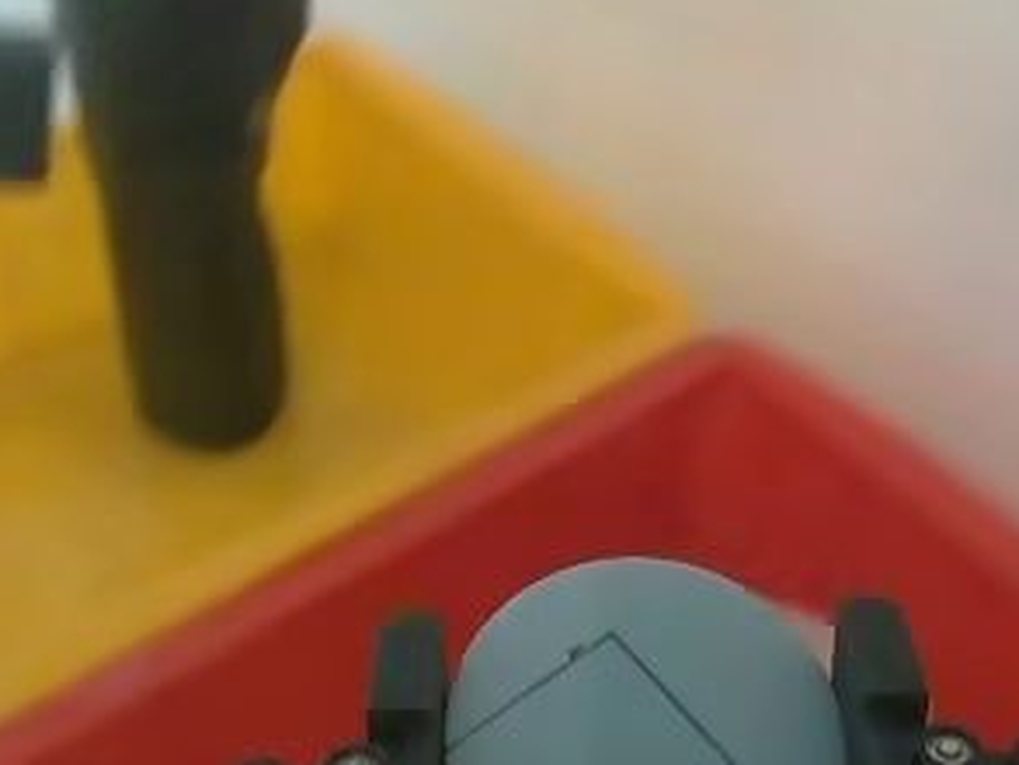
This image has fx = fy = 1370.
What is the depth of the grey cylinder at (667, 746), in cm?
15.5
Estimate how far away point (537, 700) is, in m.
0.159
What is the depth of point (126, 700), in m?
0.254
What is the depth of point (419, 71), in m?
0.501
